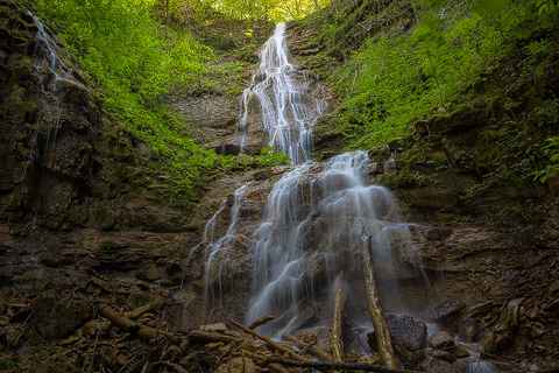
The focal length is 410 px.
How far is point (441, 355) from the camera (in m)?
4.512
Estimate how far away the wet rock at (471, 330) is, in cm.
508.4
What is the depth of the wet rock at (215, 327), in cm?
527.3
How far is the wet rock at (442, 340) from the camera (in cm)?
475.8
